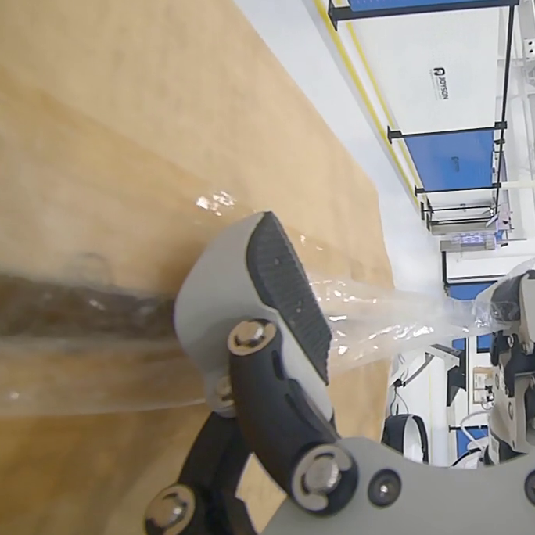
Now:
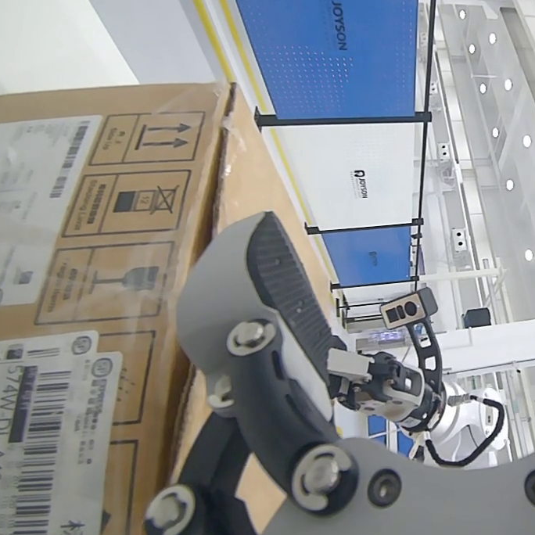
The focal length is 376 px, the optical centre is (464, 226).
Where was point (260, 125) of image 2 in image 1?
[335, 20]
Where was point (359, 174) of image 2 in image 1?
[439, 72]
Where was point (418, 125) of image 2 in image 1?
[504, 14]
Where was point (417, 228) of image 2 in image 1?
[500, 133]
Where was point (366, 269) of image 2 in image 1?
[448, 174]
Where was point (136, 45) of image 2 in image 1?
out of view
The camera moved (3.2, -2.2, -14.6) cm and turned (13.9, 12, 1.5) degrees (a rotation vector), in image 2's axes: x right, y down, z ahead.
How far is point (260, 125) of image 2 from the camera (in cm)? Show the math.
In image 1: (335, 20)
Lens distortion: small
Corrected for the turn = (335, 20) rotated by (-13.9, -12, -1.5) degrees = (253, 118)
Parallax in x = 253 - 260 = -7 px, too small to triangulate
Depth by eye ≈ 249.7 cm
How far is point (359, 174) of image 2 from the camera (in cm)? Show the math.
In image 1: (439, 72)
Lens distortion: small
Corrected for the turn = (439, 72) rotated by (-13.9, -12, -1.5) degrees = (359, 169)
Parallax in y = 169 - 174 = -5 px, too small to triangulate
Depth by eye ≈ 309.0 cm
